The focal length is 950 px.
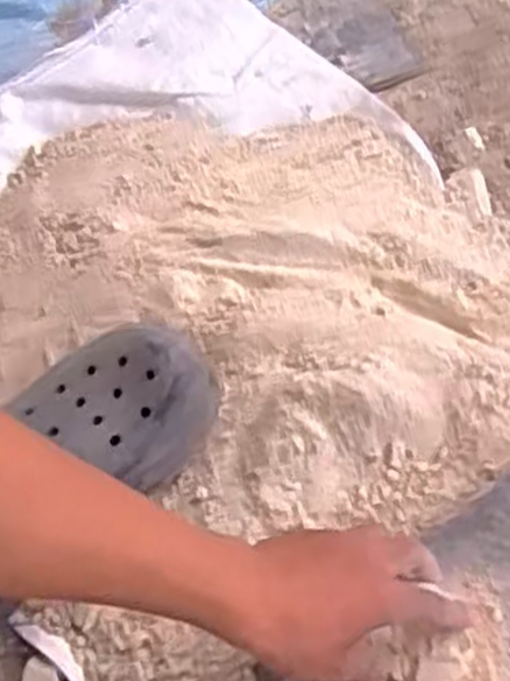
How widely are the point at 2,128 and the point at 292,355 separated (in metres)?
0.359

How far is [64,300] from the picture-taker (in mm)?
754

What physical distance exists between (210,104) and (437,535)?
44.1cm

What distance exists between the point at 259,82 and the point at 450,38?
0.689 ft

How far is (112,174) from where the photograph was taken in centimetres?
81.8

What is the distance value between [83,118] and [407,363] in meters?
0.382

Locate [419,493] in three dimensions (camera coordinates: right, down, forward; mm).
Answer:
(112, 101, 669)

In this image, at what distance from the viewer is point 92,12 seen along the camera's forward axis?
2.969ft

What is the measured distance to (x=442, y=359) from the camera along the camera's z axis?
0.689 meters

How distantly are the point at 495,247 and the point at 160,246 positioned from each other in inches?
10.75

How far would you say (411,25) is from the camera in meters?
0.940

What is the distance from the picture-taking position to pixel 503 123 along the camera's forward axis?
89.5cm

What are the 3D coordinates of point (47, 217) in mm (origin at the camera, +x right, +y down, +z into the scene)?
(-177, -106, 798)

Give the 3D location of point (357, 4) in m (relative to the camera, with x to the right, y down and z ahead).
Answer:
(0.106, -0.344, 0.939)

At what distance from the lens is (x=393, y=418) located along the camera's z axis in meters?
0.675

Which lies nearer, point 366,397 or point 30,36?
point 366,397

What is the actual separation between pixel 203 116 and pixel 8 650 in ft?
1.549

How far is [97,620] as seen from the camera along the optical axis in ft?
2.182

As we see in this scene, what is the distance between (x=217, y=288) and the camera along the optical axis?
0.725 meters
